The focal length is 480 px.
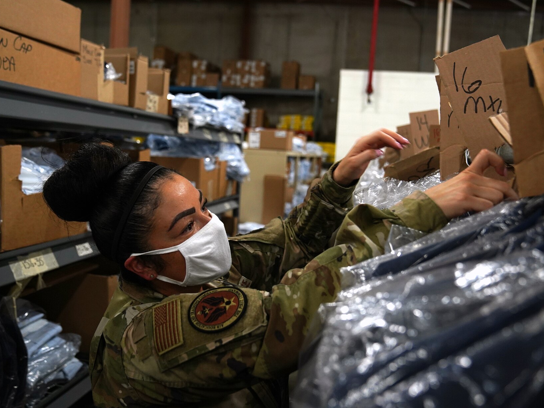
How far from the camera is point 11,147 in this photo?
158cm

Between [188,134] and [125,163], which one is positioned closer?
[125,163]

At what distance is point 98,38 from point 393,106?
5709 mm

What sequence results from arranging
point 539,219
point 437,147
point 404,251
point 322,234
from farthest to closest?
1. point 322,234
2. point 437,147
3. point 404,251
4. point 539,219

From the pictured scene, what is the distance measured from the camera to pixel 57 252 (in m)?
1.81

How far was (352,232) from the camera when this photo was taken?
2.74 feet

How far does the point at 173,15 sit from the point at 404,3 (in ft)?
12.4

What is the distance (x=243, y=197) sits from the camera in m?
5.04

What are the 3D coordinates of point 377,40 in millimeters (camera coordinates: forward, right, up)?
(7540, 1678, 2604)

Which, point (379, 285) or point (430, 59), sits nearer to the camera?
point (379, 285)

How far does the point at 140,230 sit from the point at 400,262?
2.14 feet

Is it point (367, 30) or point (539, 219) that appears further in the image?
point (367, 30)

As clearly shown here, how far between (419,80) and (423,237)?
4.08 m

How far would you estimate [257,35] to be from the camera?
7957 millimetres

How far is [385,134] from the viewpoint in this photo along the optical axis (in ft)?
3.69

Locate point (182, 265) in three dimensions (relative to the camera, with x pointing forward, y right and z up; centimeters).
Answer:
(116, -22, -15)

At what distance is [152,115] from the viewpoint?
98.2 inches

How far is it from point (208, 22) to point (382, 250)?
313 inches

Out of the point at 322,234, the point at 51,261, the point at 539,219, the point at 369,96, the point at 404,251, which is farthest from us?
the point at 369,96

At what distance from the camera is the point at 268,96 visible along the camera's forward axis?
791 cm

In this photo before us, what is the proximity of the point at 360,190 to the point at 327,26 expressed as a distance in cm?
690

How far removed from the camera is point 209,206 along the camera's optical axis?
326 centimetres

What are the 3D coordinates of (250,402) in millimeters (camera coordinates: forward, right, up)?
(1054, -47, -440)
